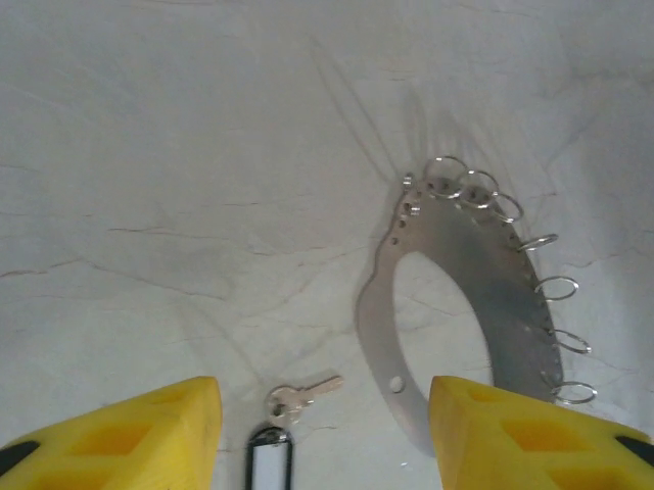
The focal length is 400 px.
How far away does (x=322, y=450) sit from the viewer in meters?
0.19

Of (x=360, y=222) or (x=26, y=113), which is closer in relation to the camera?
(x=26, y=113)

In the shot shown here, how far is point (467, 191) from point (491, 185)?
0.02 metres

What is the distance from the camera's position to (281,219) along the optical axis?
0.19 m

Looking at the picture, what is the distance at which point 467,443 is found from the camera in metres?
0.07

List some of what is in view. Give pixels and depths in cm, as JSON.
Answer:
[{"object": "flat oval steel plate", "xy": [491, 307], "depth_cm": 23.0}, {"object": "dark-framed tag", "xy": [268, 462], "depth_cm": 18.2}, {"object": "small silver key", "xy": [305, 392], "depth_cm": 19.0}]

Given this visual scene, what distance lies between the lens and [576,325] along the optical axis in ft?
0.84

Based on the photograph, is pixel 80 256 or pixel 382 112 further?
pixel 382 112

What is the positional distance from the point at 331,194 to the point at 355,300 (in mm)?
54

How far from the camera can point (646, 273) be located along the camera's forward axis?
0.924 ft

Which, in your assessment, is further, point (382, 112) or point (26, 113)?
point (382, 112)

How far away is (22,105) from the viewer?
0.495ft

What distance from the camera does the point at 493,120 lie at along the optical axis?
233 mm

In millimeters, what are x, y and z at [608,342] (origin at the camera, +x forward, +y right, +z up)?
(266, 193, -65)

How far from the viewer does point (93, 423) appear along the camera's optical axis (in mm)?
70

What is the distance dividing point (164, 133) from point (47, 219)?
5.6cm

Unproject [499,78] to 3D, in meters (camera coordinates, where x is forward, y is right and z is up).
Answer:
(0.235, 0.105, 0.099)

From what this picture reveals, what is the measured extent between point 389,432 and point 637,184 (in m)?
0.24
